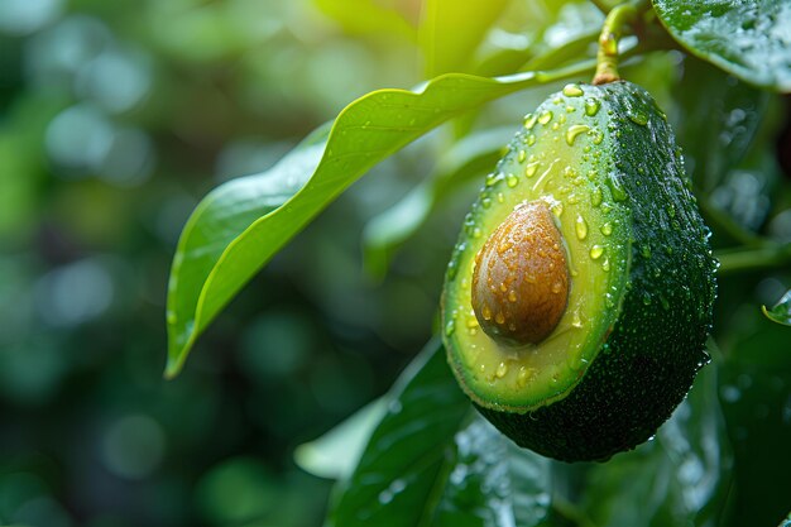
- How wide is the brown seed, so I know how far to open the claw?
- Looks like 2.6 cm.
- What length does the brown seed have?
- About 4.0 cm.
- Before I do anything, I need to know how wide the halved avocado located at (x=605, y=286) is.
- Maybe 7.4 cm.
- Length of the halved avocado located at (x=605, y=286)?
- Around 10.5 cm long.
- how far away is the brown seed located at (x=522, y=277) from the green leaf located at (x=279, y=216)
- Approximately 9.1 cm.
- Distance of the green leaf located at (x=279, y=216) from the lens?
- Looks like 43.7 cm.
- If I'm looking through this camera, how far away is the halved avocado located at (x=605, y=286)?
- Maybe 37.8 cm.
